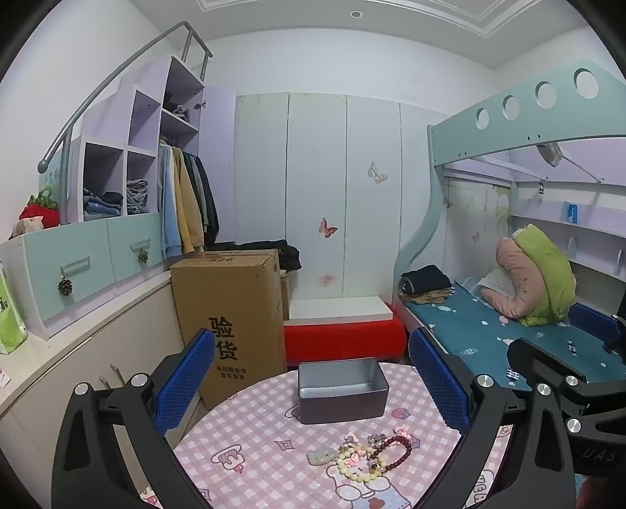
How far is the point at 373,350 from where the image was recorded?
1.45 m

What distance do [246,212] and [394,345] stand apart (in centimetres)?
133.0

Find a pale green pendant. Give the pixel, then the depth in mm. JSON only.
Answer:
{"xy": [322, 456], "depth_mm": 272}

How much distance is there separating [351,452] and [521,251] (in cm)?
157.1

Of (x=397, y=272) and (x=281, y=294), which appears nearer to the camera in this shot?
(x=281, y=294)

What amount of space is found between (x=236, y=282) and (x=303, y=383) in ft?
1.93

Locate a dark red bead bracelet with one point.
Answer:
(397,450)

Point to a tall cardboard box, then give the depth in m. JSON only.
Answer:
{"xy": [231, 313], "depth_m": 0.954}

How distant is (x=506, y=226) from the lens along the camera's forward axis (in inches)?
64.86

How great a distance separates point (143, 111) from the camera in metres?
0.83

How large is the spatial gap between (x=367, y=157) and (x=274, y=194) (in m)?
0.69

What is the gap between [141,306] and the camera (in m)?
0.72

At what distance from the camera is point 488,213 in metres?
1.62

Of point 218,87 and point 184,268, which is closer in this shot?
point 184,268

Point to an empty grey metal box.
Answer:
(341, 392)

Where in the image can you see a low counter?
(78,352)

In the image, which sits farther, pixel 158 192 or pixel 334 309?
pixel 334 309

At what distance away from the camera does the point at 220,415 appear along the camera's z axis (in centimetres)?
34.4

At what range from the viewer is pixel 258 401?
392 mm

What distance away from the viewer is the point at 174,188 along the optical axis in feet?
3.30

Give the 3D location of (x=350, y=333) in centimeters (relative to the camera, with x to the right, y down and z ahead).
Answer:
(21.6, 42.3, 140.4)

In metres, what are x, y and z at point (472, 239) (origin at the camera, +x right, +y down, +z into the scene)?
(1.288, -0.185, 1.669)

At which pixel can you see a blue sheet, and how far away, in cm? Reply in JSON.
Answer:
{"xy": [509, 337], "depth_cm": 93.3}
